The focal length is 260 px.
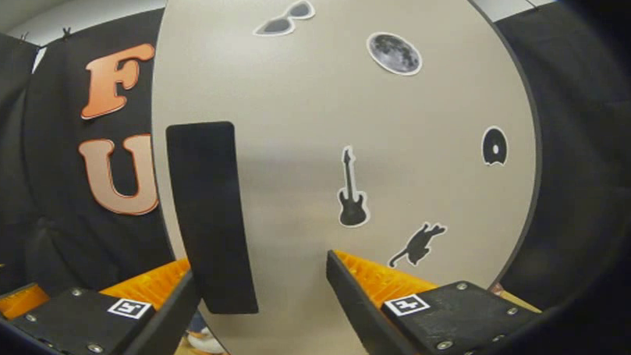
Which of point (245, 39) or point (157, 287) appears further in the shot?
point (245, 39)

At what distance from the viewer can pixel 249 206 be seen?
0.152 m

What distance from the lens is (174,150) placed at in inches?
4.01

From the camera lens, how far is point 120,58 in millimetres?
548

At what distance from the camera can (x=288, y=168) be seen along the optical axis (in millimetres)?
156

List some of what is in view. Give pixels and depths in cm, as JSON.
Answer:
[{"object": "handle", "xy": [210, 218], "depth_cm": 11.3}, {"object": "door", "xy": [356, 108], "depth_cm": 16.5}]

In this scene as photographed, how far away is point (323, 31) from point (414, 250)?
20.7 centimetres

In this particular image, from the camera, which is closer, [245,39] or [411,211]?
[245,39]

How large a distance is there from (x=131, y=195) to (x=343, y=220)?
720mm

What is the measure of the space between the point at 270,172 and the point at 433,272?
7.20 inches

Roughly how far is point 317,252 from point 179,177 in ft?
0.359

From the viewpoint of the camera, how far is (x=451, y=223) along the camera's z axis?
19.7 cm

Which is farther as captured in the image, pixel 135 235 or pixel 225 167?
pixel 135 235

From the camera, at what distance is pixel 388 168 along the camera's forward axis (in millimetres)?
175

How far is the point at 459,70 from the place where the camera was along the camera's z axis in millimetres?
190

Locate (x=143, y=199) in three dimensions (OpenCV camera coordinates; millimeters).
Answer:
(-509, 85, 611)

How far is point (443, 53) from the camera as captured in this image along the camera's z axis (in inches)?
7.26

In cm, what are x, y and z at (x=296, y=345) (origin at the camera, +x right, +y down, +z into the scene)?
(-0.7, 17.2, 17.7)
